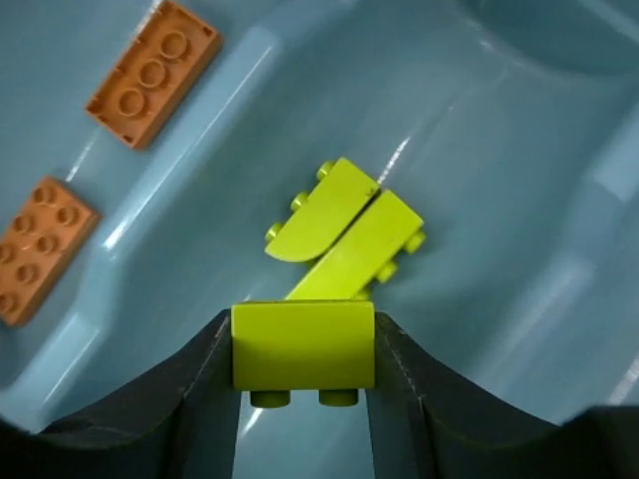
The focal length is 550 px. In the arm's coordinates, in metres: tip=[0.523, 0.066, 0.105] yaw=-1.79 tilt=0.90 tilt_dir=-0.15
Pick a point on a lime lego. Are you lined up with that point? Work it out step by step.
Lime lego: pixel (301, 346)
Spot straight below the gripper: (303, 323)
Error right in the picture ~ 0.002 m
Error up in the picture ~ -0.003 m
Picture right, in the arm's axes = (cos(yaw), sin(yaw)) = (cos(-1.79), sin(-1.79)) = (-0.217, -0.976)
Picture up, in the arm's axes = (-sin(yaw), cos(yaw)) = (0.976, -0.217)
Move = error right * picture right + error up * picture up = 0.002 * (-0.217, -0.976) + (-0.003) * (0.976, -0.217) = (-0.003, -0.001) m
Target = tip + move = (0.523, 0.066) + (-0.003, -0.001) = (0.520, 0.065) m
Distance to move = sqrt((-0.003)**2 + (-0.001)**2) = 0.003 m
Lined up (within 0.02 m)? 0.003 < 0.02, so yes
